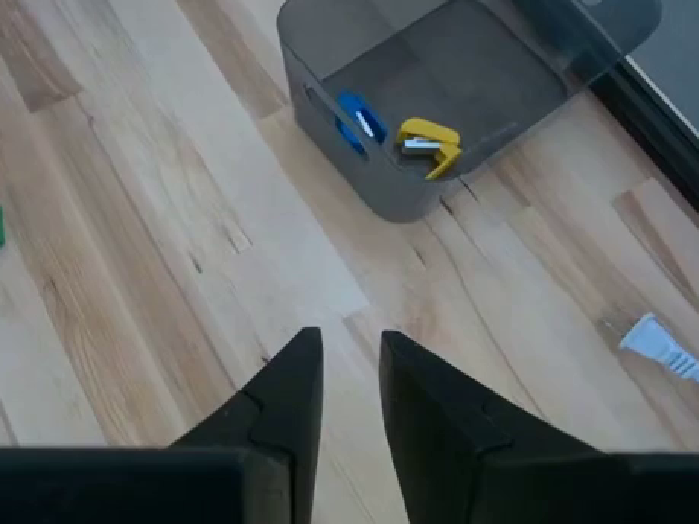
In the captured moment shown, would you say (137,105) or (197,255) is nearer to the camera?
(197,255)

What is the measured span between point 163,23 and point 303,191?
17.3cm

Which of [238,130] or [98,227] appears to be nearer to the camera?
[98,227]

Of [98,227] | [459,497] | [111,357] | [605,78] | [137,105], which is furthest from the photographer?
[605,78]

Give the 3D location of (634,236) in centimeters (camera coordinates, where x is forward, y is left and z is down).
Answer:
(34.8, -19.0, -1.7)

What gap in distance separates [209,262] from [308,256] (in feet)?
0.21

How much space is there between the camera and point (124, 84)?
34.1 cm

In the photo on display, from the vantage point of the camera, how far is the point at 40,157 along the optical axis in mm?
318

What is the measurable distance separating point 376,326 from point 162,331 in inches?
5.20

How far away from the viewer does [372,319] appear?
0.31 metres

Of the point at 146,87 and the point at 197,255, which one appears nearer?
the point at 197,255

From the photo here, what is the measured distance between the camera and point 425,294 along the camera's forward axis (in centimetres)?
32.0

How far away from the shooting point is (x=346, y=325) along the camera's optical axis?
0.31 meters

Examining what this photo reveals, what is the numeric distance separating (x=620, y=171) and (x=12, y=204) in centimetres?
41.4

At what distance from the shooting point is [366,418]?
0.962ft

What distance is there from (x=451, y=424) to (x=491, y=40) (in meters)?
0.38

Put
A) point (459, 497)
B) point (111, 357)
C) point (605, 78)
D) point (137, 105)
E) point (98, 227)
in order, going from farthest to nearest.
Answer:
1. point (605, 78)
2. point (137, 105)
3. point (98, 227)
4. point (111, 357)
5. point (459, 497)

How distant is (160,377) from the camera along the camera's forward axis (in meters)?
0.29

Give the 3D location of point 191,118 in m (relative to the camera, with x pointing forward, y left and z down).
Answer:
(0.339, 0.111, -0.101)

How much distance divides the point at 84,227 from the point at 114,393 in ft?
0.36

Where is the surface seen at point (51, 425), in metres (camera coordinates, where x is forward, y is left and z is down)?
(0.271, 0.173, 0.095)

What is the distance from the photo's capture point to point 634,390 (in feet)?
1.04

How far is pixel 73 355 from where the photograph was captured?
0.931ft
